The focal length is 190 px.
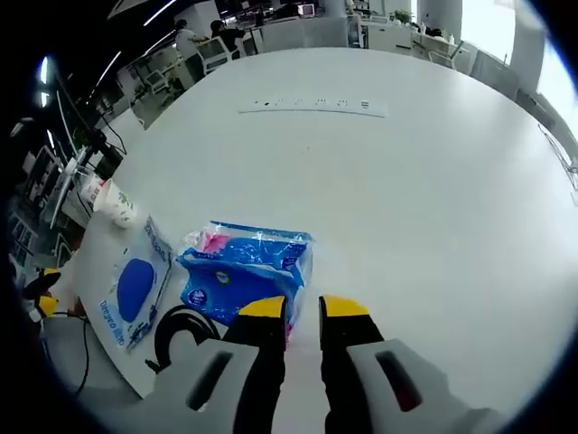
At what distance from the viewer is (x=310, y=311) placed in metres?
0.16

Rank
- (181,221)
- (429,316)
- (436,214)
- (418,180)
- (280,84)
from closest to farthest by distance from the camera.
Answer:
(429,316) < (436,214) < (418,180) < (181,221) < (280,84)

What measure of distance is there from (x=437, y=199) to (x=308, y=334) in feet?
0.68

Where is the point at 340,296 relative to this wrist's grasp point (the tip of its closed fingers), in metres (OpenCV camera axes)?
(0.026, 0.022, 0.031)

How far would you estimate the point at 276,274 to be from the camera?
15.0 cm

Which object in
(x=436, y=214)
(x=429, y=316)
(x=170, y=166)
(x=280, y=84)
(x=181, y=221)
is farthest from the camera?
(x=280, y=84)

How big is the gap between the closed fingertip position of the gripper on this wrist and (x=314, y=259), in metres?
0.05

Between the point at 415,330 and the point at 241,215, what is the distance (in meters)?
0.23

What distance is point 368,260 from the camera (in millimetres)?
171

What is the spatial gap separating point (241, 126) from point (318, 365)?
376 millimetres

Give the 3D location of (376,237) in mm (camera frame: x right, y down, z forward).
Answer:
(78, 26, 181)

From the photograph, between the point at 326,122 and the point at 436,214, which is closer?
the point at 436,214

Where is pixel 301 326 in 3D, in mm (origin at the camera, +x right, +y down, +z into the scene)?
(2, 104, 149)

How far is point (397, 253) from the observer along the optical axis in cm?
16.8

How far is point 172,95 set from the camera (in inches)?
120.82

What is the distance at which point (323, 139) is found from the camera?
26.4cm

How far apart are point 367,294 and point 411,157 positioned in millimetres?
191

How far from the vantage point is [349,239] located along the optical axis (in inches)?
7.28

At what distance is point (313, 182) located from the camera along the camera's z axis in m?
0.23

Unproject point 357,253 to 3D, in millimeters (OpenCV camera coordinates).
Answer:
(57, 41, 176)

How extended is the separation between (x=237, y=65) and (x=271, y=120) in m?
0.63

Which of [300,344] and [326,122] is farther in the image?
[326,122]

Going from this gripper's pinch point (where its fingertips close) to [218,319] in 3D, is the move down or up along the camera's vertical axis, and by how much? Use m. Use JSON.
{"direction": "down", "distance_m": 0.054}

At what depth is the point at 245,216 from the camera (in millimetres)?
218

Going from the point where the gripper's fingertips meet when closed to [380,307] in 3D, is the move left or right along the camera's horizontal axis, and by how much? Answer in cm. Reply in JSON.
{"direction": "right", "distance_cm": 6.3}

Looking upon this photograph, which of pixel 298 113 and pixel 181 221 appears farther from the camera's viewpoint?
pixel 298 113

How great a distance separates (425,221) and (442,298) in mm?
88
